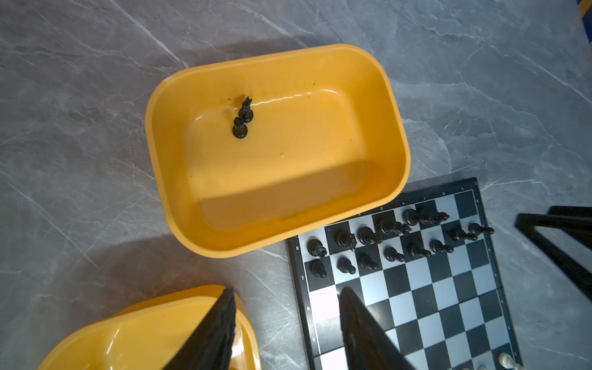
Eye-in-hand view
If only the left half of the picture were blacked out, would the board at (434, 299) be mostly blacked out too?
No.
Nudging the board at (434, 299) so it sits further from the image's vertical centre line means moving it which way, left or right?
Right.
